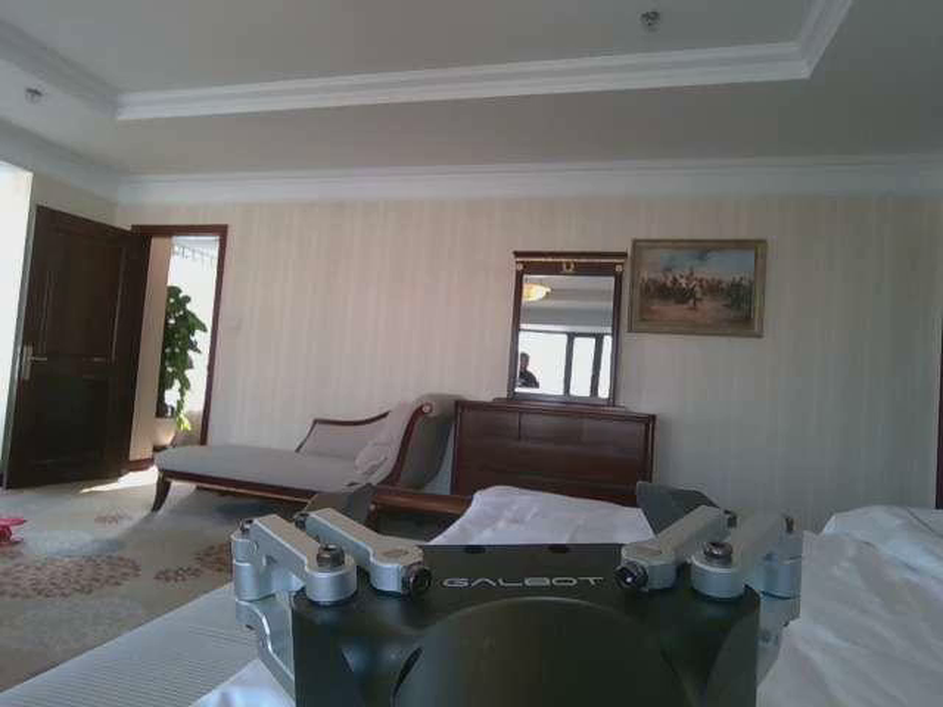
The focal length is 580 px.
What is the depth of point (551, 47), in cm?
275.6
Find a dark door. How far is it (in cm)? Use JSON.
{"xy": [65, 345], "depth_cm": 422.7}
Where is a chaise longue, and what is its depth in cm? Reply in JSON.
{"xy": [296, 458], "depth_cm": 384.1}
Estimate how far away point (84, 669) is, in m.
0.948
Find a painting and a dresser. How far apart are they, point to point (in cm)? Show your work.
Painting: at (696, 287), depth: about 361.0 cm
Dresser: at (554, 449), depth: about 330.1 cm
Gap in the image plane: about 133.5 cm
Depth gap = 361.0 - 330.1 = 30.9 cm
Distance = sqrt(gap in the image plane^2 + depth gap^2) = sqrt(133.5^2 + 30.9^2) = 137.0 cm
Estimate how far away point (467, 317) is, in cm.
397.7
